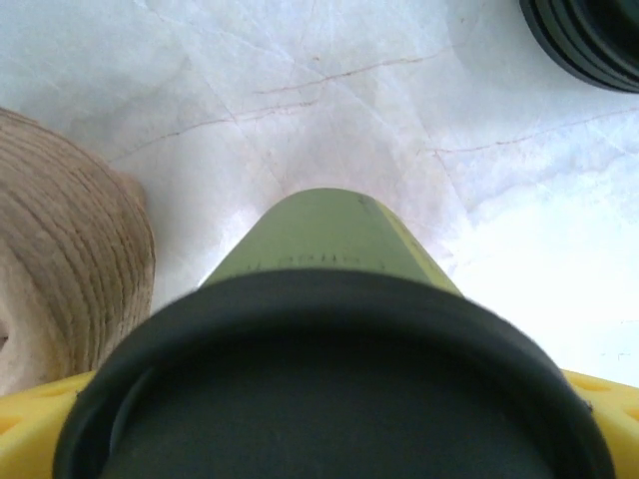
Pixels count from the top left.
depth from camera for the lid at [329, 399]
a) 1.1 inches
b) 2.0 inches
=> b
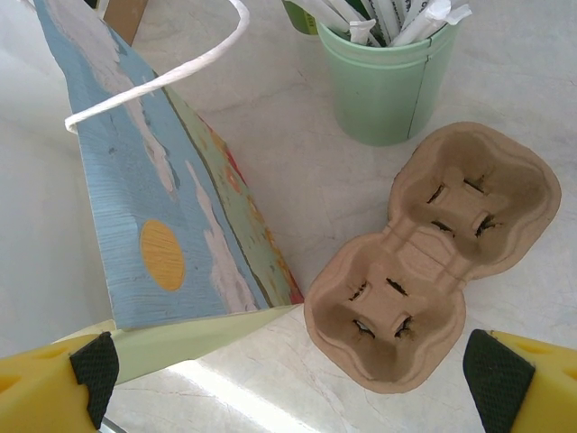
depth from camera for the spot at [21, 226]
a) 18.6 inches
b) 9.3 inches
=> b
